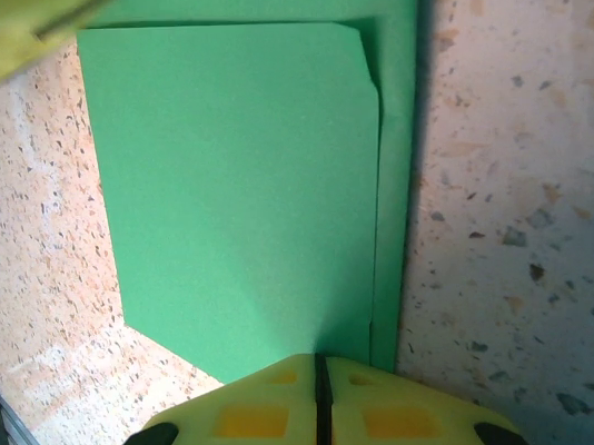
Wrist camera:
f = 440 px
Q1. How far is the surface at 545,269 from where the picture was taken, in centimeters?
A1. Around 5.9 cm.

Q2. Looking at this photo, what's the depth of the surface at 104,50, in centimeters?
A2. Around 10.5 cm.

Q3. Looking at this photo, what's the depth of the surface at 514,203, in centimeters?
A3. Around 5.9 cm.

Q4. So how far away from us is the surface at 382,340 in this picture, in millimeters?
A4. Around 79 mm.

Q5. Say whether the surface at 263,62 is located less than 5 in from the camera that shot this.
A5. Yes.

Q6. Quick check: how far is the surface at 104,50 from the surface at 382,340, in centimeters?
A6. Around 9.1 cm.

